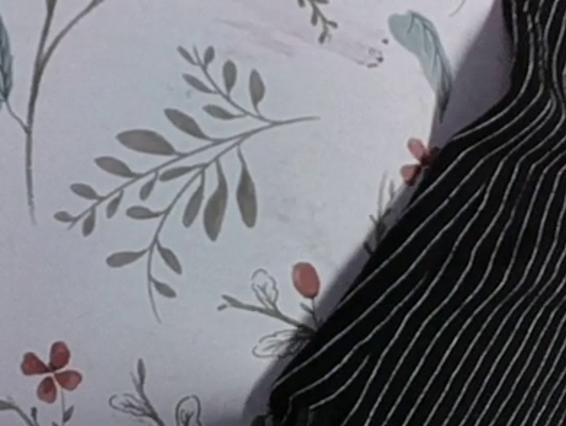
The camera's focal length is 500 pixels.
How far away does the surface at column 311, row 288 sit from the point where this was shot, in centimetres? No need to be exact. 10 centimetres
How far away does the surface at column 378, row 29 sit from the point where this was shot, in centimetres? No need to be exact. 11 centimetres
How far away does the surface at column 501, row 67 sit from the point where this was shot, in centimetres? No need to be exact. 12 centimetres
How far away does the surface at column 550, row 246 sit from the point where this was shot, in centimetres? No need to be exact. 11 centimetres
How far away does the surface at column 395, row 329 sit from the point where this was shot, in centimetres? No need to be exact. 10 centimetres
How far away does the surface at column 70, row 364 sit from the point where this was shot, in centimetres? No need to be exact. 9 centimetres
